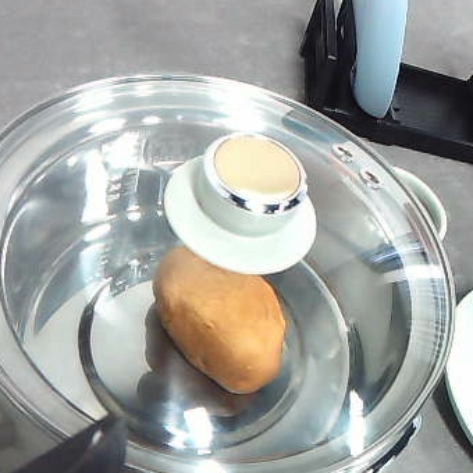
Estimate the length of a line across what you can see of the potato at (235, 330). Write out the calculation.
Physical span ≈ 7.5 cm
Edge pixels: (156, 299), (281, 348)
Span in pixels = √((281 - 156)² + (348 - 299)²) = 134 px
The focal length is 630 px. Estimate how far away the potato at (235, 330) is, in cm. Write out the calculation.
Depth = focal length × physical span / span in pixels = 630 × 7.5 / 134 = 35.3 cm
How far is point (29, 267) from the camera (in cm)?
32.6
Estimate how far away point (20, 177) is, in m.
0.306
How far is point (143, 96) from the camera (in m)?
0.355
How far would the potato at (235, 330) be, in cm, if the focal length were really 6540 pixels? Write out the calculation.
Depth = focal length × physical span / span in pixels = 6540 × 7.5 / 134 = 366.0 cm
